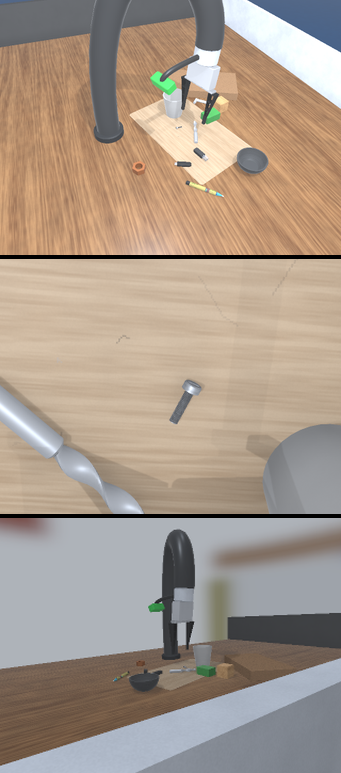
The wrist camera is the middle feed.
Query: Say how far the bolt located at column 185, row 399 is from the point at column 276, row 452. [millimetres]
Result: 49 millimetres
Query: In this picture, how far from the camera is the bolt located at column 185, row 399, in millimetres?
Result: 232 millimetres
Query: Measure the straight-line distance from the point at column 276, row 334 to the point at column 36, row 433. [millimetres]
Result: 105 millimetres
